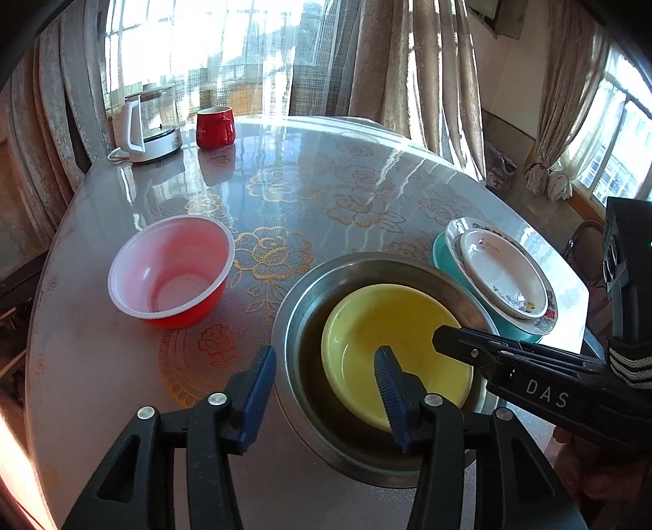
- I'd like the distance from the camera to the table near (326, 171).
- 16 in
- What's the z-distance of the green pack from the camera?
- I can't tell, because I don't see any green pack.
- Give a pixel on the steel basin, and its distance along the optical axis in inches.
- (302, 294), 7 in
- Nearer to camera: the spot at (509, 259), or the spot at (453, 383)?
- The spot at (453, 383)
- Say which is more distant from the camera: the spot at (485, 418) or the spot at (328, 354).
- The spot at (328, 354)
- Point to a red bowl.
- (171, 273)
